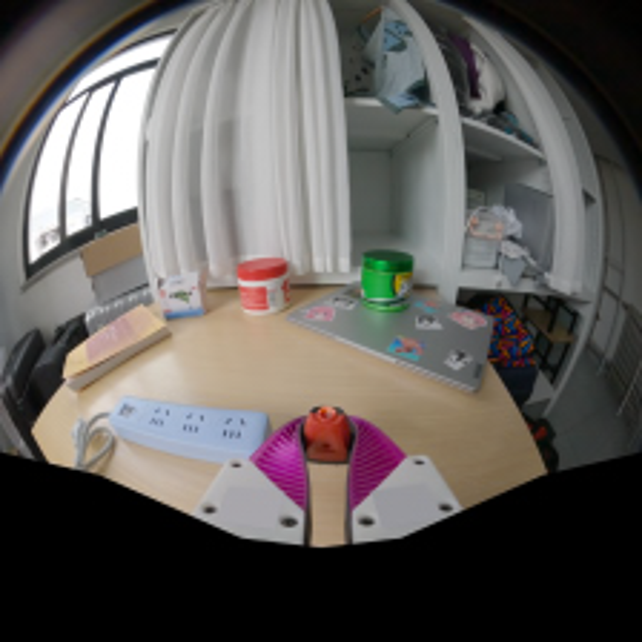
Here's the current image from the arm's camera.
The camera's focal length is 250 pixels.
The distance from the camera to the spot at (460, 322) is 36.6 cm.
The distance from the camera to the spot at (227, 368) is 32.2 cm.
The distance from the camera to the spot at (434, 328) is 35.7 cm.
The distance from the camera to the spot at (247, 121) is 40.4 cm.
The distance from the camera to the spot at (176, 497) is 14.6 cm.
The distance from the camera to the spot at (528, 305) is 113.8 cm.
